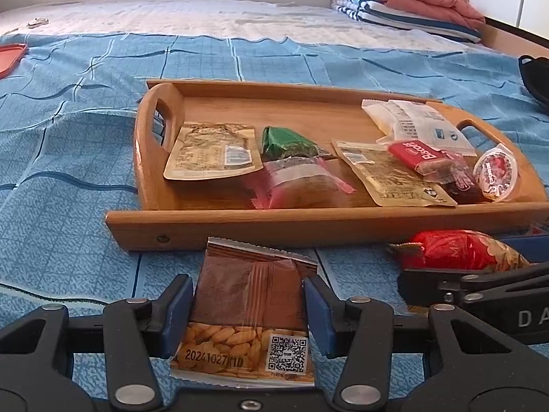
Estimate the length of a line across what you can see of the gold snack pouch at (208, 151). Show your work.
Actual size ≈ 6.4 cm
Edge pixels: (172, 151), (258, 151)
Size in the image = 258 - 172 = 86 px
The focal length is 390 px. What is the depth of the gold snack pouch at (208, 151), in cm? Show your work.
Distance from the camera = focal length * actual size / size in the image = 390 * 6.4 / 86 = 29.0 cm
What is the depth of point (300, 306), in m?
0.143
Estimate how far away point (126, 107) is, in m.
0.376
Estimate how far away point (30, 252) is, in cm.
19.4
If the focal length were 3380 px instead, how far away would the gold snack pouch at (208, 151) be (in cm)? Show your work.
Distance from the camera = focal length * actual size / size in the image = 3380 * 6.4 / 86 = 251.5 cm
